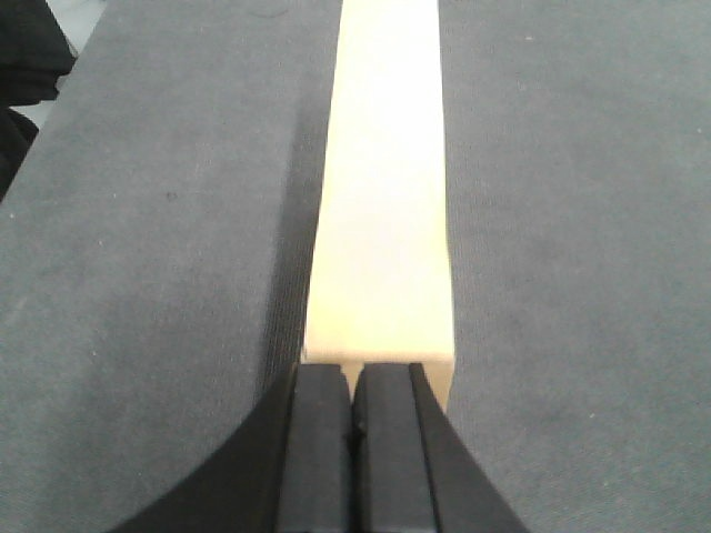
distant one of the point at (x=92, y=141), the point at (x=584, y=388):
point at (x=92, y=141)
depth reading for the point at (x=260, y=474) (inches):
3.1
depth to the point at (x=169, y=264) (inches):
15.6
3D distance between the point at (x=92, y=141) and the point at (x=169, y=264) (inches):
6.1
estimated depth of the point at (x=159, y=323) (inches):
14.5
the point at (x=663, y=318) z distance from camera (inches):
14.5
